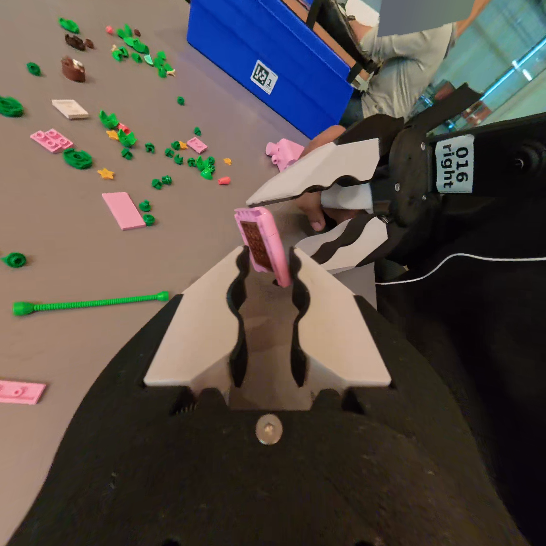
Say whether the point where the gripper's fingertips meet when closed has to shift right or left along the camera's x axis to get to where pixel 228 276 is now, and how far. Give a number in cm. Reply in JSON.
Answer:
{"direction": "left", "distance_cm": 2.0}

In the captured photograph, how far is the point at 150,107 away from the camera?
24.5cm

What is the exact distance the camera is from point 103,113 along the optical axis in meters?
0.196

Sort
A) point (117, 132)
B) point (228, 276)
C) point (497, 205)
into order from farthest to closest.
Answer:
point (497, 205), point (117, 132), point (228, 276)

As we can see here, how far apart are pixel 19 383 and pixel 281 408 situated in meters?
0.136

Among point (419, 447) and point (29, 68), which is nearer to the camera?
point (419, 447)

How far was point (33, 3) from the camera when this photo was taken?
231 millimetres

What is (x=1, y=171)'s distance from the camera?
0.140 meters

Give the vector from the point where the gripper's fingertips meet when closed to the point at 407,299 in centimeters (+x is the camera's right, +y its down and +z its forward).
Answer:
(15.9, 4.6, 11.9)

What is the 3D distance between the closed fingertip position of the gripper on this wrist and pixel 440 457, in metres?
0.122

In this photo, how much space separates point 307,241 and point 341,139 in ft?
0.273

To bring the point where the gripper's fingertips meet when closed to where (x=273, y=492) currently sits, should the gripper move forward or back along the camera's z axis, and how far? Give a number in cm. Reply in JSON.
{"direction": "back", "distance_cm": 11.1}

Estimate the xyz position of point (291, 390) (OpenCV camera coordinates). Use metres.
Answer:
(0.014, 0.085, 0.166)

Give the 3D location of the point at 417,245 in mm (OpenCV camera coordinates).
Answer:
(195, -37, 309)

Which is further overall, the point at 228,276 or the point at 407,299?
the point at 407,299

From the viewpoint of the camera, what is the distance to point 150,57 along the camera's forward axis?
28.1 cm

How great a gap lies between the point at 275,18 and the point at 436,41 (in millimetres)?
1488

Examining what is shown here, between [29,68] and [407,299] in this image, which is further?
[407,299]

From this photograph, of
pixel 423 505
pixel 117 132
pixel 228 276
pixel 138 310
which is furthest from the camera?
pixel 117 132

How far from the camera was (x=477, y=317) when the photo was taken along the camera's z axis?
8.01 inches

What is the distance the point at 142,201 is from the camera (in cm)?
18.2

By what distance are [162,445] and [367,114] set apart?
6.349 ft

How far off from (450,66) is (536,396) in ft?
21.499

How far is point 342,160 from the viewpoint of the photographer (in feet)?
0.467

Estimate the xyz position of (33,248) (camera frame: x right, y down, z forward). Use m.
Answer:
(-0.135, -0.014, 0.129)

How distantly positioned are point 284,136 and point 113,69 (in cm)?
24.0

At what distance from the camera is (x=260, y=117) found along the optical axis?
38.1 cm
